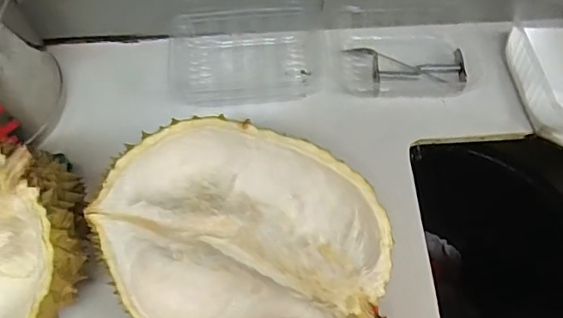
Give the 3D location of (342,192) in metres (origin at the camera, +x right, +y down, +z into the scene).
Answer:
(0.058, 0.033, 0.489)

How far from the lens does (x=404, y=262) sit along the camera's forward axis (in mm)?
525

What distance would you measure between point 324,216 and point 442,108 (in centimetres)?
22.3

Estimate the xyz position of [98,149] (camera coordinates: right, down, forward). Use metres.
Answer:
(-0.211, -0.011, 0.590)

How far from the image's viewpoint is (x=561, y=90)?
0.636 m

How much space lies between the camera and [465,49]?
2.128 ft

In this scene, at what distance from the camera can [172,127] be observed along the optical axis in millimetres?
434

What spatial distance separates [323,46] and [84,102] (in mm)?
288

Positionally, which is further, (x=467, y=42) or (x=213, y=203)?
(x=467, y=42)

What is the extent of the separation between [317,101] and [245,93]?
0.088m

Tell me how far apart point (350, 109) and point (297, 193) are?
0.544 feet

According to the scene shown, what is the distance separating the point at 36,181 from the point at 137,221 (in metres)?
0.084

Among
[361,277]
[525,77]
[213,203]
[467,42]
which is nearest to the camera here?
[213,203]

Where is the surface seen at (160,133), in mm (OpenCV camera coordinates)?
(-102, -21, 432)

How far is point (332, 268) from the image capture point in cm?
46.2

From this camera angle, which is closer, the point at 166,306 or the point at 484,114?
the point at 166,306

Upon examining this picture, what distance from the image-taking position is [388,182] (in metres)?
0.576

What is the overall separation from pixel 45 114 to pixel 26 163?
0.633 feet

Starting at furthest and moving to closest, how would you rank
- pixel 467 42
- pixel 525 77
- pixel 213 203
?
pixel 467 42 → pixel 525 77 → pixel 213 203

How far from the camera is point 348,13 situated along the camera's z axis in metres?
0.649

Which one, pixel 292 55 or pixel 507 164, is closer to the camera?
pixel 292 55

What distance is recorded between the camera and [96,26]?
662 mm

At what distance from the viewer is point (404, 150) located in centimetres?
59.2
